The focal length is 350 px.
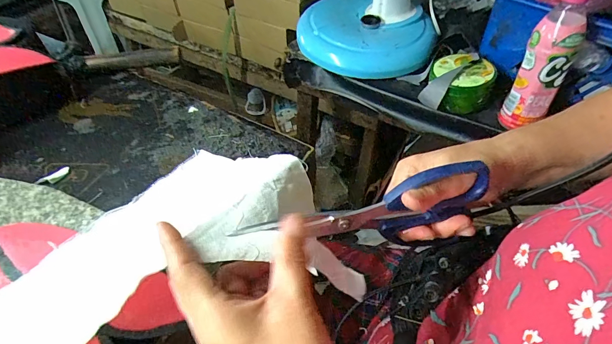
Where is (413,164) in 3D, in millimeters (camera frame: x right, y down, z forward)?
(87, -6, 279)

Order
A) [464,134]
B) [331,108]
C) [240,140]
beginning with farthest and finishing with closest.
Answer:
[331,108], [464,134], [240,140]

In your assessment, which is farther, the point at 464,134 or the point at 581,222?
the point at 464,134

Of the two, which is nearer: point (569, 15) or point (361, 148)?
point (569, 15)

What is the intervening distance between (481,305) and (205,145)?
13.25 inches

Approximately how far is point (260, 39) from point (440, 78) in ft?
1.816

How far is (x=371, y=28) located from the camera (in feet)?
2.284

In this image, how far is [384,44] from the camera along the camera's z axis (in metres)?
0.668

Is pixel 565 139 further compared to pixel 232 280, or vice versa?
pixel 565 139

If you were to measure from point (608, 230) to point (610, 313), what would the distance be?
0.168 ft

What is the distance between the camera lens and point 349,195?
49.22 inches

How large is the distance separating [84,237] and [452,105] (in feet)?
1.768

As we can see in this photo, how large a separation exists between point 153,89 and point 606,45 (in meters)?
0.640

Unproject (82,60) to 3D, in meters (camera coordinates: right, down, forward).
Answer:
(-0.345, -0.171, 0.533)

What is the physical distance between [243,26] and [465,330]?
920mm

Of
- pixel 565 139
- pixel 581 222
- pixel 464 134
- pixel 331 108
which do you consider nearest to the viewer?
pixel 581 222

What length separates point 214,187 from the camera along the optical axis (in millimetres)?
392

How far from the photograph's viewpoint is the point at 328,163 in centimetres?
114.8

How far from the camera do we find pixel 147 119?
1.538ft

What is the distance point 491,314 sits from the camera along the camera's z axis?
22.0 centimetres

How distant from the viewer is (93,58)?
0.533m

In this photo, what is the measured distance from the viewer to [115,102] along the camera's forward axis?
50.1 cm

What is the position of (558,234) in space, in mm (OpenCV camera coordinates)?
(153, 38, 210)
